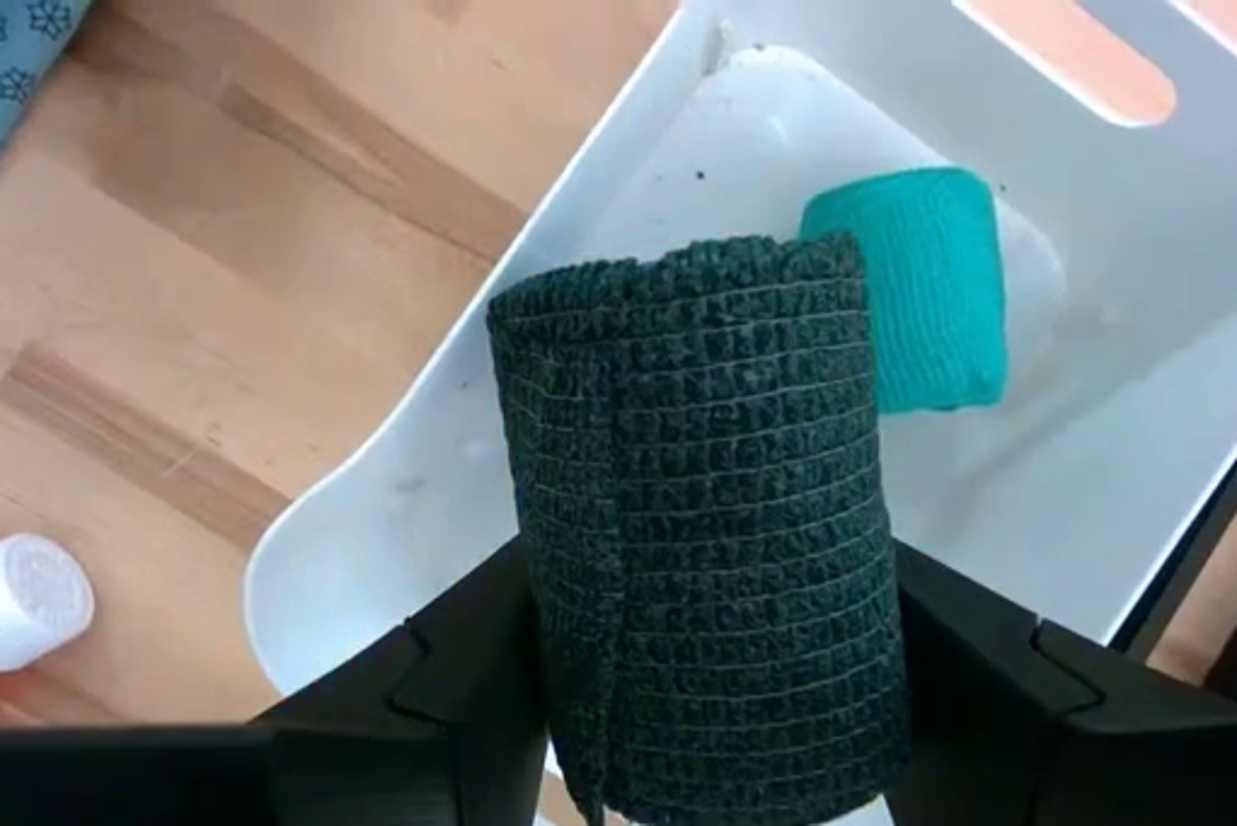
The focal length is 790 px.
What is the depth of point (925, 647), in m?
0.077
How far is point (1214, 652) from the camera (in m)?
0.233
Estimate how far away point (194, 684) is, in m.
0.216
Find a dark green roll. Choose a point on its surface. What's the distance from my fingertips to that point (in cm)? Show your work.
Where the fingertips would meet: at (714, 567), depth ≈ 10.9 cm
Dark green roll: at (700, 534), depth ≈ 7.1 cm
Ahead = object depth − fingertip depth = 7.1 − 10.9 = -3.8 cm
Right of the fingertips ≈ -0.5 cm
Down from the fingertips ≈ -0.9 cm
Straight-line distance = √(ahead² + right² + down²) = √((-3.8)² + (-0.5)² + (-0.9)²) = 3.9 cm
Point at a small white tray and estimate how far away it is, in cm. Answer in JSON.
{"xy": [1223, 219], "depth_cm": 16.7}
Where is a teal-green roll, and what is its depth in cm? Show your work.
Pixel: (930, 289)
Edge pixels: (892, 173), (922, 411)
Span in pixels = √((922 − 892)² + (411 − 173)²) = 240 px
Actual span ≈ 5.3 cm
Distance = focal length × actual span / span in pixels = 790 × 5.3 / 240 = 17.4 cm
